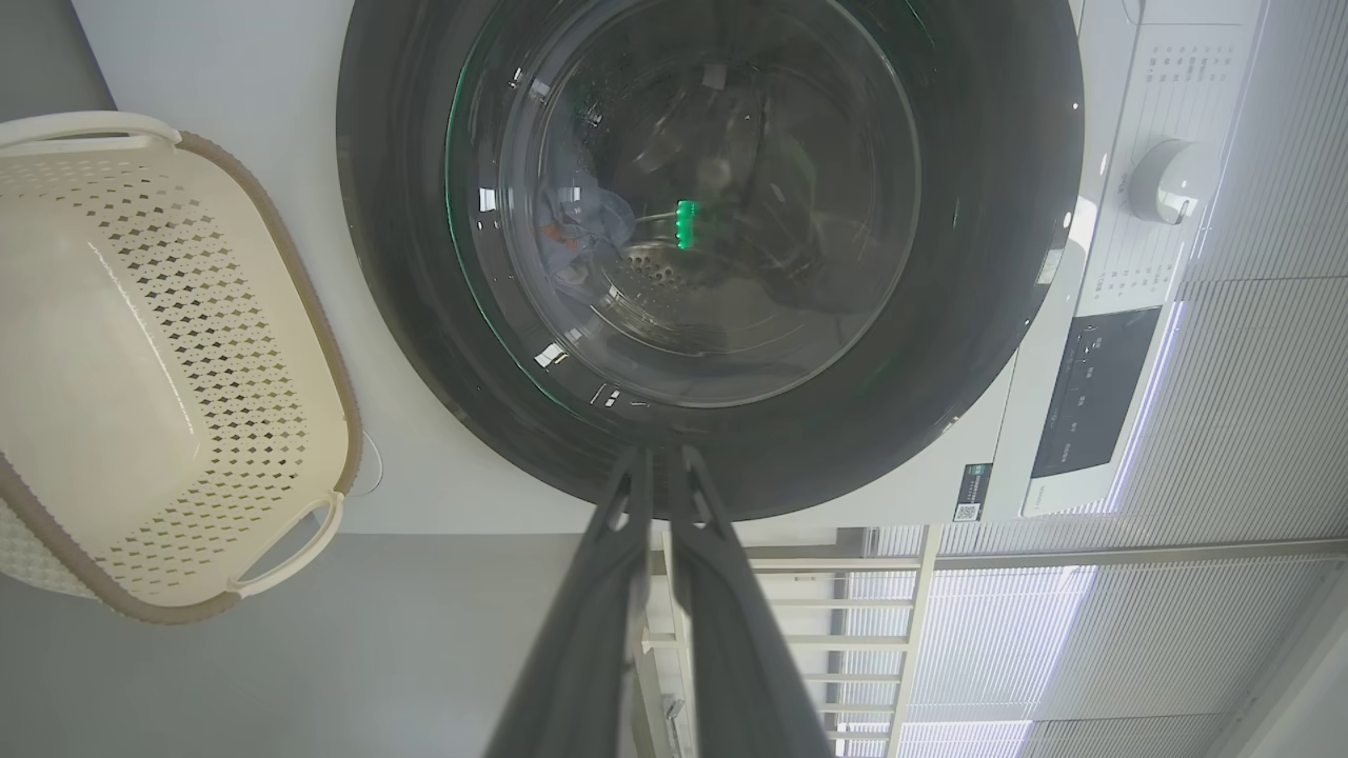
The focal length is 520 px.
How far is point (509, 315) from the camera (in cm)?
41.5
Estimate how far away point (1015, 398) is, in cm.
42.4
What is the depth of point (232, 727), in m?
0.481
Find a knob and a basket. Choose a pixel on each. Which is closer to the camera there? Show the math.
Knob: pixel (1172, 180), depth ≈ 36.2 cm
Basket: pixel (180, 422), depth ≈ 44.3 cm
Compare the depths: 36.2 < 44.3
Closer: knob
